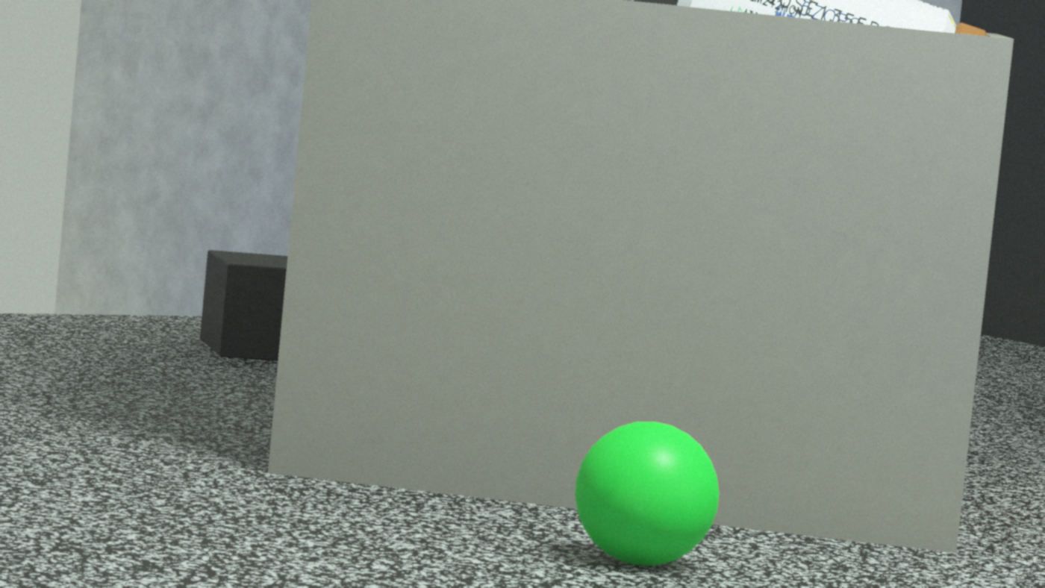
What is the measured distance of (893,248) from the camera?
144.2cm

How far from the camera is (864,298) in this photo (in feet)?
4.741

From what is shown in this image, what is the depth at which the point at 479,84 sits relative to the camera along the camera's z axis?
145.8cm

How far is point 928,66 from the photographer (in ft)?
4.704

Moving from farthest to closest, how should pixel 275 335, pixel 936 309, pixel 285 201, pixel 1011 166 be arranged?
pixel 285 201, pixel 1011 166, pixel 275 335, pixel 936 309

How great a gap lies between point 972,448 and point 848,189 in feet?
1.318

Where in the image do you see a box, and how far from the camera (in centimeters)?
(243, 304), 188.2 centimeters

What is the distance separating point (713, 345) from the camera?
57.26 inches

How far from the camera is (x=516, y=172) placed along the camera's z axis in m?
1.459

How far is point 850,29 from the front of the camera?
4.713 feet

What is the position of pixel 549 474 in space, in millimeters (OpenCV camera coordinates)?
(12, 78, 1468)

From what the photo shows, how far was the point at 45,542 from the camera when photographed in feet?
4.140

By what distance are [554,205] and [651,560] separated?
0.646ft

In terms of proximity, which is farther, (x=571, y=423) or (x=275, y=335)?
(x=275, y=335)

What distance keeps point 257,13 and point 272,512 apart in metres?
5.294

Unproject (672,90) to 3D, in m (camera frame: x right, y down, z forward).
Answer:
(0.064, -0.087, 1.448)

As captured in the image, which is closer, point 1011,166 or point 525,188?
point 525,188

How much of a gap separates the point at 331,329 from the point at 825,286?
215 millimetres
